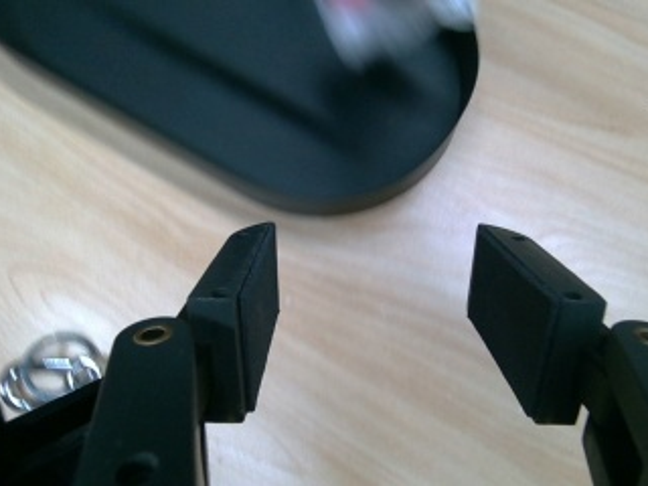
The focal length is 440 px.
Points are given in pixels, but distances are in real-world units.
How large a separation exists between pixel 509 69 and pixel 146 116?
0.202 m

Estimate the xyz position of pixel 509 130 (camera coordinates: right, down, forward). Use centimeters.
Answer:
(10.0, -6.0, 23.2)

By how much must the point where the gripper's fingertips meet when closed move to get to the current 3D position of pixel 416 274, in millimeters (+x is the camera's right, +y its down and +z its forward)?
(33, 9, 103)

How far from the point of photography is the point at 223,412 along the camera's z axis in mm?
77

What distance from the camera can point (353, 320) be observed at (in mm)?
211

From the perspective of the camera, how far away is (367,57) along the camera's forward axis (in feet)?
0.799

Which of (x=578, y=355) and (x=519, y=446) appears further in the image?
(x=519, y=446)

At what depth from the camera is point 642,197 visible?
8.65 inches

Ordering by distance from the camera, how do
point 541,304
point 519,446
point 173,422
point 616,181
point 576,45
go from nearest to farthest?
point 173,422
point 541,304
point 519,446
point 616,181
point 576,45

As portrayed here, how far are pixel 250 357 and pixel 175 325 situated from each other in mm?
14

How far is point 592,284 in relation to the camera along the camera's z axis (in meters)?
0.210

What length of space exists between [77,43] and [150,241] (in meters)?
0.129

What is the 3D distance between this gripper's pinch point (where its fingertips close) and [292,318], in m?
0.109

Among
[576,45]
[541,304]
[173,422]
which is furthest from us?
[576,45]

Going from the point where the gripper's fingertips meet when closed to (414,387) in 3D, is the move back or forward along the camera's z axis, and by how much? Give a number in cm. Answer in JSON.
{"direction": "forward", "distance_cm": 9.1}

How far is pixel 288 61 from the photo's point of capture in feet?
0.803

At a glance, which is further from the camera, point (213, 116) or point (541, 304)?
point (213, 116)

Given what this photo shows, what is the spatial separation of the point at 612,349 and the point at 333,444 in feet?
0.515

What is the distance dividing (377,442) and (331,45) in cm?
20.8

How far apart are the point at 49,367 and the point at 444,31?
26.5cm

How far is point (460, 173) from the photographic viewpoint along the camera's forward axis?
22.8 centimetres

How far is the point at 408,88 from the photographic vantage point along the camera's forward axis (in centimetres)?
23.8

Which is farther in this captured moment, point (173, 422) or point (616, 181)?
point (616, 181)

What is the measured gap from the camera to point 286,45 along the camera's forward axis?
0.812ft

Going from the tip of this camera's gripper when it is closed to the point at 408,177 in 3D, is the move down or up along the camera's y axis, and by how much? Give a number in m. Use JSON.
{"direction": "up", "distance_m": 0.039}

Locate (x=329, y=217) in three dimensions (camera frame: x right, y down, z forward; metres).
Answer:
(0.003, -0.013, 0.224)

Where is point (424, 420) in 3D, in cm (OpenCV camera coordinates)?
(4.6, 8.1, 19.9)
